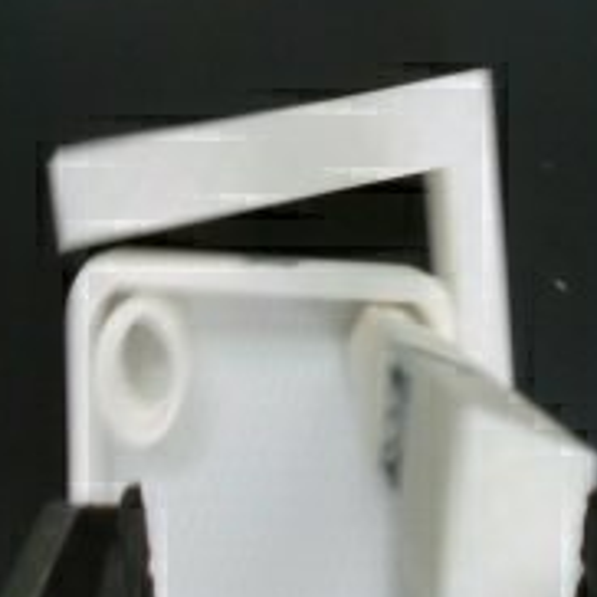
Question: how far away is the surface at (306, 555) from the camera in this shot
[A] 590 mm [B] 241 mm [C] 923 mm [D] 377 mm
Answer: [B]

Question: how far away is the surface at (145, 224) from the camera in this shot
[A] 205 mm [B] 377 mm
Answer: [A]

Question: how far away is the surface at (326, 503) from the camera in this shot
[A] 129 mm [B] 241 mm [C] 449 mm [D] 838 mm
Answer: [B]

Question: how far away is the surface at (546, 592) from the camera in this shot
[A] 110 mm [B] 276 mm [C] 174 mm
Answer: [A]

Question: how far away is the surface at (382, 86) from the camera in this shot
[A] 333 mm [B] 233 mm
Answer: [B]

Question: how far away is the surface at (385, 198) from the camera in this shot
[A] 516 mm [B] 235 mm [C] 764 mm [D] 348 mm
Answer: [B]

